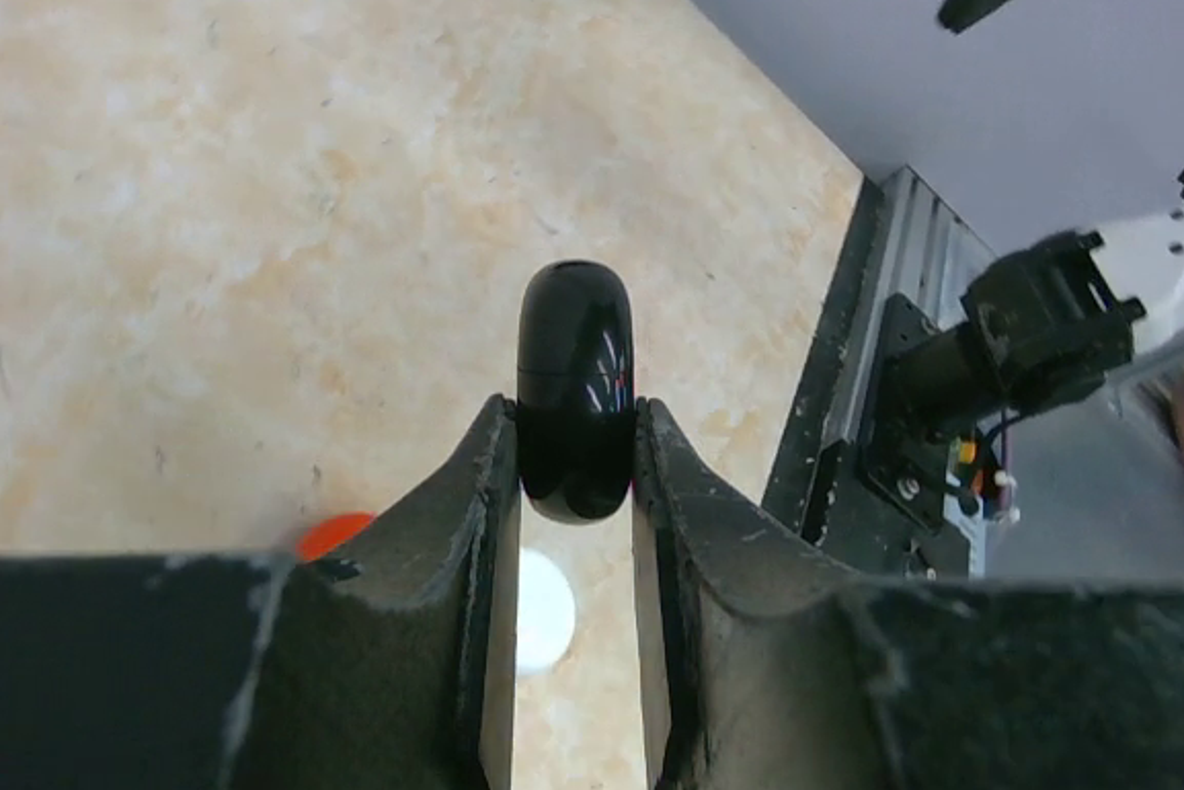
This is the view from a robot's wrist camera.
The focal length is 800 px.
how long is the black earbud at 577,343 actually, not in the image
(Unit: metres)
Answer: Roughly 0.05 m at its longest.
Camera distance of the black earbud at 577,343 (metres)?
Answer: Looks like 0.13 m.
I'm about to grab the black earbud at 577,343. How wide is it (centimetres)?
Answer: Maybe 2 cm.
